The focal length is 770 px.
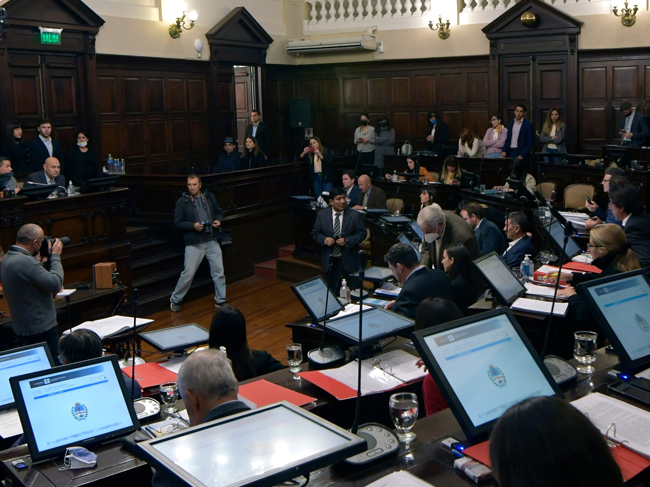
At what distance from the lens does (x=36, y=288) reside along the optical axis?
17.5 ft

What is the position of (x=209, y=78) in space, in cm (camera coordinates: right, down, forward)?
(-180, -261, 1231)

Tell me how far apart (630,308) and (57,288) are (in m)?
3.75

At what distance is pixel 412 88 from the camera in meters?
13.2

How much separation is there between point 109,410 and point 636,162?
812cm

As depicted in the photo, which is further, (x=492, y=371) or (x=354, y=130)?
(x=354, y=130)

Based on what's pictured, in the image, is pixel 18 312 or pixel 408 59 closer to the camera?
pixel 18 312

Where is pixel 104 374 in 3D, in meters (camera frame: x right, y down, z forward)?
(-0.80, 0.48, 2.94)

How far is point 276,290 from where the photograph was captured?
961cm

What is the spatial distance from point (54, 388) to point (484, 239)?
3719 mm

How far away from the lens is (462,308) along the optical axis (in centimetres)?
452

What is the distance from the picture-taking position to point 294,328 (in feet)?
15.3

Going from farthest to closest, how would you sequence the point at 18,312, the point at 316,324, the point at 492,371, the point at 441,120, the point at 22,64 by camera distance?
the point at 441,120 → the point at 22,64 → the point at 18,312 → the point at 316,324 → the point at 492,371

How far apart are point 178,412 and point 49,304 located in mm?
2571

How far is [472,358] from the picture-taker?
7.50 feet

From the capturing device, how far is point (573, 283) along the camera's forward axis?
424cm

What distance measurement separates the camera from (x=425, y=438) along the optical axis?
2.36m

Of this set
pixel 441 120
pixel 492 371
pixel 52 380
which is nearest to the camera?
pixel 492 371

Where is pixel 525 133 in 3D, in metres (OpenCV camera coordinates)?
(2.86, -1.57, 10.74)

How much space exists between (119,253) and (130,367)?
462 centimetres

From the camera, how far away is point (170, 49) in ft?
38.0

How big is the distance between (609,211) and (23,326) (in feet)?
16.9
